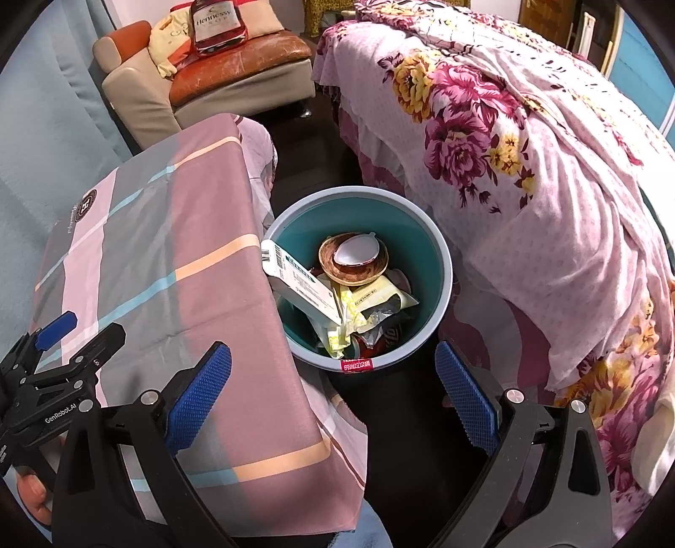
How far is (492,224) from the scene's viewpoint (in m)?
0.275

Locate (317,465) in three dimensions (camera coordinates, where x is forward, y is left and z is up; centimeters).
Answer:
(16.5, 1.3, -15.5)

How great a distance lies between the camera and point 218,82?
77.7 cm

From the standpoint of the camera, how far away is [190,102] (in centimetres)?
80.2

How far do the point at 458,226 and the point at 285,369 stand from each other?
0.980 feet

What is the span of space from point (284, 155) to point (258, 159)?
0.594 m

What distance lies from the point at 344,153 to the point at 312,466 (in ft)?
3.620

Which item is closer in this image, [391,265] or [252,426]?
[252,426]

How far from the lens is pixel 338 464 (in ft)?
0.604

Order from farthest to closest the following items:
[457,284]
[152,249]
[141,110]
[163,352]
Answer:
[141,110] → [457,284] → [152,249] → [163,352]

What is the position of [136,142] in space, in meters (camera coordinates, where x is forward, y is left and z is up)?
(0.827, 0.912, 0.601)

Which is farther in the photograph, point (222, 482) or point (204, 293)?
point (204, 293)

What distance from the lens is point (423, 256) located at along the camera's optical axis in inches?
13.29

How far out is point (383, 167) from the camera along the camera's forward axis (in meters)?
0.543

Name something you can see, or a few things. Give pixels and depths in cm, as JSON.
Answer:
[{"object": "bin", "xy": [443, 270], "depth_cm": 27.7}, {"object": "brown bowl", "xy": [354, 275], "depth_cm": 37.4}, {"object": "white carton", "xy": [302, 285], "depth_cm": 29.0}]

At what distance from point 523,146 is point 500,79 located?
0.491 feet

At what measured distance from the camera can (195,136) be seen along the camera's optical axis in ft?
1.193

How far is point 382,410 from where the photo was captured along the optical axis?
0.544 meters
